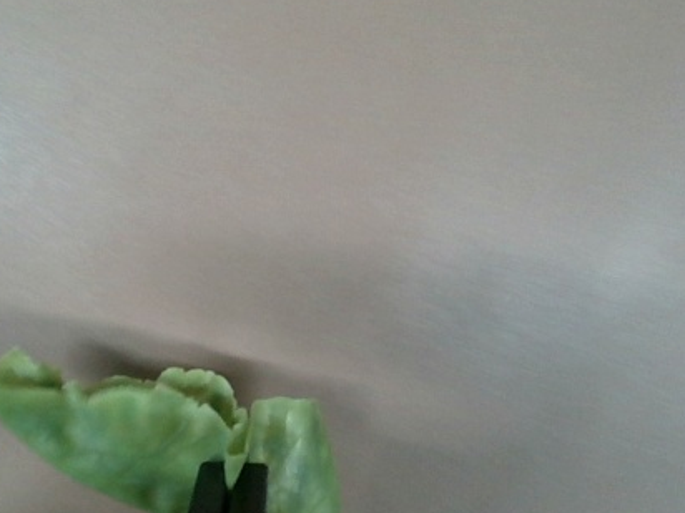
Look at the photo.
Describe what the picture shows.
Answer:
A green, ruffled, lettuce-like leaf is pinched between dark gripper tips above a plain, greyish, slightly shiny surface.
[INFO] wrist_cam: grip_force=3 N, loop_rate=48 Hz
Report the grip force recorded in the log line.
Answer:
The recorded grip force is 3 N.
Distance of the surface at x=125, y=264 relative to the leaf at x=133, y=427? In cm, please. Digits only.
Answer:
6.8
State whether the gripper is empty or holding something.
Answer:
The gripper appears to be holding a green, leafy item.
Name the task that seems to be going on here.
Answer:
Picking up a lettuce-like leaf
